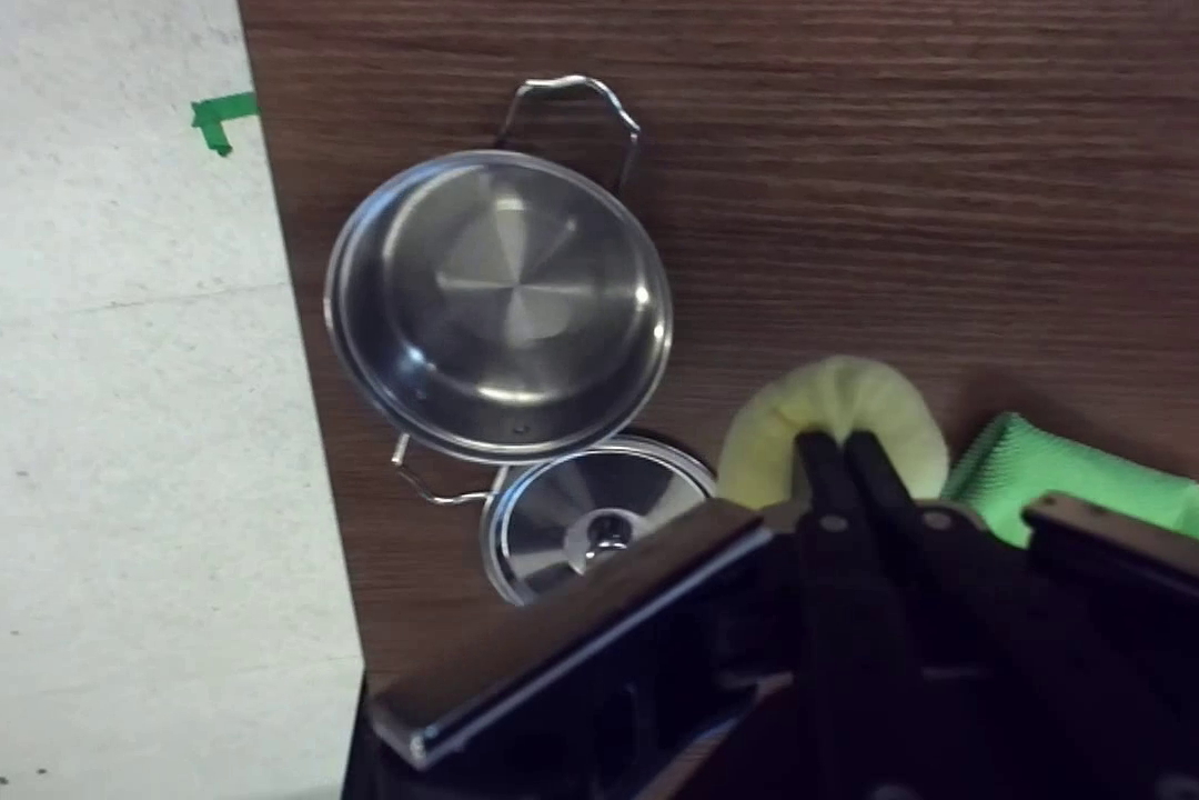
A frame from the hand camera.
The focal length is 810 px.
Question: From the camera's point of view, does the silver pot near x=501, y=292 need to move closer or farther to get to the yellow plush toy near x=840, y=396?
Answer: closer

Question: Seen from the wrist camera, is moving the silver pot near x=501, y=292 toward the yellow plush toy near x=840, y=396 a move to the right or to the left?
Answer: right

Question: Is the silver pot near x=501, y=292 narrow enough for fingers limited to a 6 cm opening?
Answer: no

